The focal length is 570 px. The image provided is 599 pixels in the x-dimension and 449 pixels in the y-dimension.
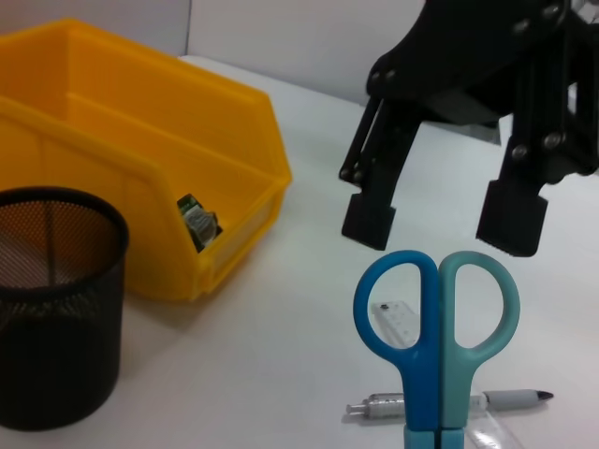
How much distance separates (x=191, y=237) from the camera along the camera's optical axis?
0.385 m

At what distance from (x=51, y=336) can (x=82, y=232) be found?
0.223 feet

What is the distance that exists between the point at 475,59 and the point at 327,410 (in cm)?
23.6

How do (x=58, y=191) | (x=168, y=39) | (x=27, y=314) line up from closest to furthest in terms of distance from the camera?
(x=27, y=314)
(x=58, y=191)
(x=168, y=39)

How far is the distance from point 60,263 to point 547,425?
328 mm

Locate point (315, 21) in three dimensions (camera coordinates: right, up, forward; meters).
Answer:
(0.029, 0.259, 0.721)

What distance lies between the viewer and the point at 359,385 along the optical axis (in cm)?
37.7

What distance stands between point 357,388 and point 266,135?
7.75 inches

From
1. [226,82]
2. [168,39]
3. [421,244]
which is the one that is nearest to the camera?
[226,82]

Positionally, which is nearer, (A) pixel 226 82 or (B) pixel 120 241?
(B) pixel 120 241

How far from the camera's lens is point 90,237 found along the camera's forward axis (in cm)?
32.1

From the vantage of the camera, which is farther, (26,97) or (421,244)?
(421,244)

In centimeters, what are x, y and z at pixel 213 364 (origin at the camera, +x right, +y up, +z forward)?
(-5.1, -8.9, 36.8)

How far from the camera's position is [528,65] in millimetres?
198

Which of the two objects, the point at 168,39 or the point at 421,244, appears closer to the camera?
the point at 421,244

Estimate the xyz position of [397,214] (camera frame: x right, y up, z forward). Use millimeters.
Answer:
(102, 12, 559)

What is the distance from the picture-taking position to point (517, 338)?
44.7 centimetres

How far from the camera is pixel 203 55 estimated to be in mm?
775

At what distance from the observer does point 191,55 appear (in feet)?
2.552

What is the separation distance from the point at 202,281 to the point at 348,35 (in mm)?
466

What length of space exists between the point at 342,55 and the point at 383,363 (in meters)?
0.464

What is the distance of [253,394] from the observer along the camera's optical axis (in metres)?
0.355

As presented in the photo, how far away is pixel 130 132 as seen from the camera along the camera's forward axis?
478mm
